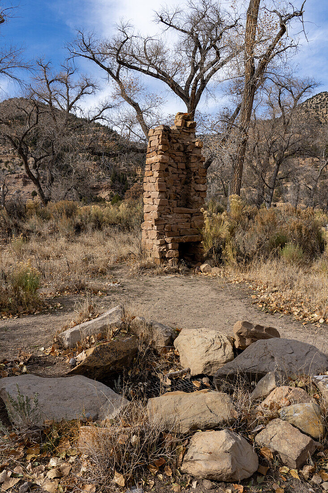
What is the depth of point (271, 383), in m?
2.932
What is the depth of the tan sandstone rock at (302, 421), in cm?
245.9
